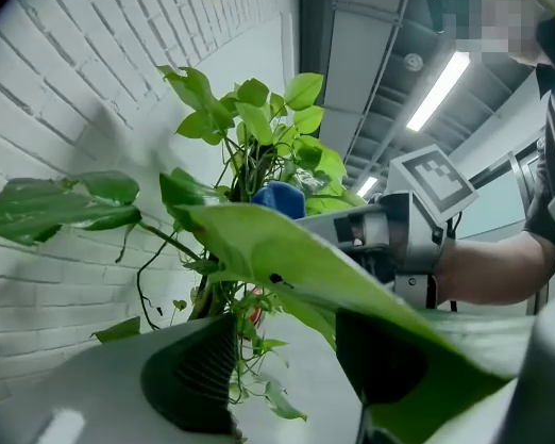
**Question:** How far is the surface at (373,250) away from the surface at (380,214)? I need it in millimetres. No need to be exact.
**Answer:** Around 30 millimetres

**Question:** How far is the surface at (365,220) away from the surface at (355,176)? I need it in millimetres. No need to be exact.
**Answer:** Around 3990 millimetres

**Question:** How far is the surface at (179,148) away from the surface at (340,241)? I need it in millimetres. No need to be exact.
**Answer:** Around 652 millimetres

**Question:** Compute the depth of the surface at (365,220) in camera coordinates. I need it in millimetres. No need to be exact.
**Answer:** Around 116 millimetres

